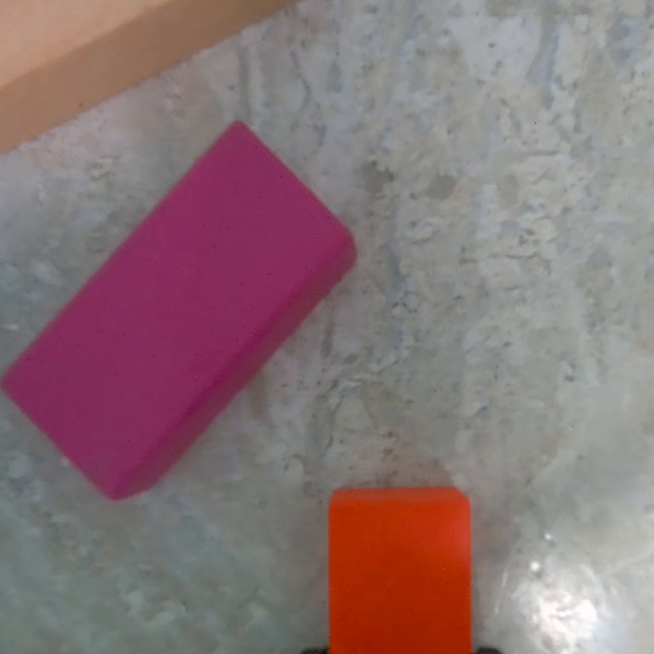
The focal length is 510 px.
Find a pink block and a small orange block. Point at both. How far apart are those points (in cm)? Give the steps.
Pink block: at (237, 253), depth ~ 8.4 cm
Small orange block: at (398, 532), depth ~ 8.3 cm
Gap in the image plane ~ 5.0 cm
Depth gap = 8.4 - 8.3 = 0.1 cm
Distance = sqrt(gap in the image plane**2 + depth gap**2) = sqrt(5.0**2 + 0.1**2) = 5.0 cm
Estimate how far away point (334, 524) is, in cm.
8.3
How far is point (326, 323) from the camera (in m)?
0.097
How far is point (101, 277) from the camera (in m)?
0.083
